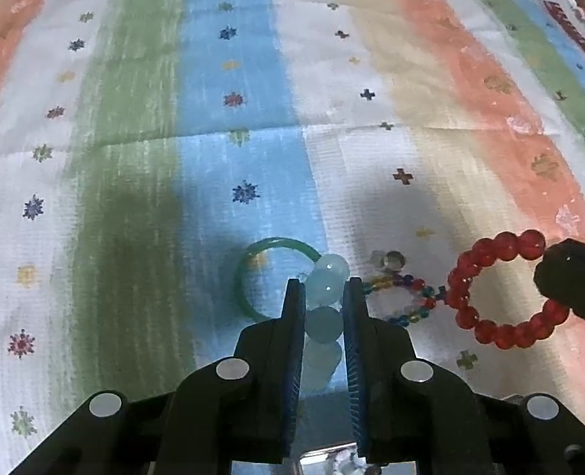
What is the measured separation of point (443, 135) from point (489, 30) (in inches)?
12.11

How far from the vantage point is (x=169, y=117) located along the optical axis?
370 mm

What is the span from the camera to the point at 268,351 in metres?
0.090

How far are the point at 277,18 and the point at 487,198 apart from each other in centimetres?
33.6

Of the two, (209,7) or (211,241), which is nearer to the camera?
(211,241)

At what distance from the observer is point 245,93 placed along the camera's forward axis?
39.7cm

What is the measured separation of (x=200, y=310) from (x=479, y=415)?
243 millimetres

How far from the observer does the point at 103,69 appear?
390 mm

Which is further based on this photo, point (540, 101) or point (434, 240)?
point (540, 101)

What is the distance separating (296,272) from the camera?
0.314 metres

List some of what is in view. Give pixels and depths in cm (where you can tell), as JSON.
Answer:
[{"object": "striped cloth", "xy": [116, 127], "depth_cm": 35.5}, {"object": "multicoloured bead bracelet", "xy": [407, 297]}, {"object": "pale blue bead bracelet", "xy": [324, 280]}, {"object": "green bangle", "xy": [260, 264]}]

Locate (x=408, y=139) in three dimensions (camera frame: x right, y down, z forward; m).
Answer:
(0.115, -0.096, 0.387)

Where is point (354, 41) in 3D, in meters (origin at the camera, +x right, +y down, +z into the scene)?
(0.075, -0.242, 0.463)

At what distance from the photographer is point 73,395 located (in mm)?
238

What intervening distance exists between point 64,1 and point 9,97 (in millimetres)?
201

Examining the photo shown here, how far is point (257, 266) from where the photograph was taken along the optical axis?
12.24 inches

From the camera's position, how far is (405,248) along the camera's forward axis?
33.1cm

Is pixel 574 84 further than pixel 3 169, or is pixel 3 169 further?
pixel 574 84
